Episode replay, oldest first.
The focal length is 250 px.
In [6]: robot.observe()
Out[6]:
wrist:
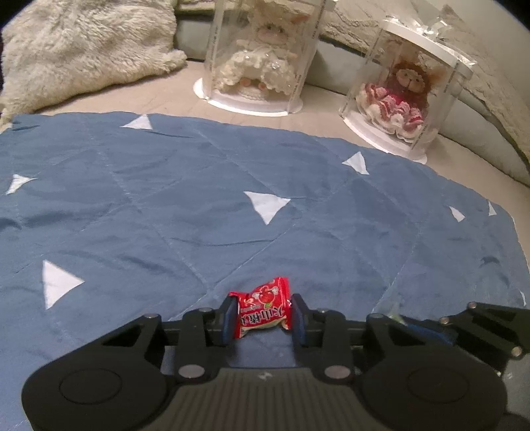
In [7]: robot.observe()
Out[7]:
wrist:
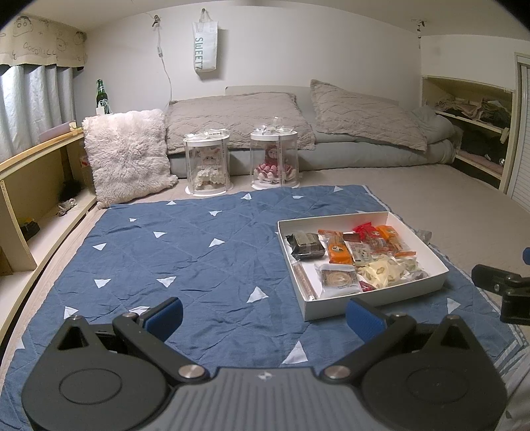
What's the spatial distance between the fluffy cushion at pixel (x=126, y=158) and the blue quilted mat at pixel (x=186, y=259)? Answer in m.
0.532 metres
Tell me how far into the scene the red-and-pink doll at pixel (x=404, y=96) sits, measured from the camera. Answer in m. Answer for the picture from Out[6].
0.335 metres
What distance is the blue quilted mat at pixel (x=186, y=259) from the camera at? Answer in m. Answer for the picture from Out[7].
0.562 metres
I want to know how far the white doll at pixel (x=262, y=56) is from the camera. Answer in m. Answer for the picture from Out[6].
0.291 metres
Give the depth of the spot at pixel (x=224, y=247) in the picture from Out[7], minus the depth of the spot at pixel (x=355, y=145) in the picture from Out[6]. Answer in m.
0.309 metres
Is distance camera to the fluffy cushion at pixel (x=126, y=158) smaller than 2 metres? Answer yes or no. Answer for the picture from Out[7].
yes
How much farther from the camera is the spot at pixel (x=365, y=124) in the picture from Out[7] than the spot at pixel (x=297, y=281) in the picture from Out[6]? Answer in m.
0.954 metres
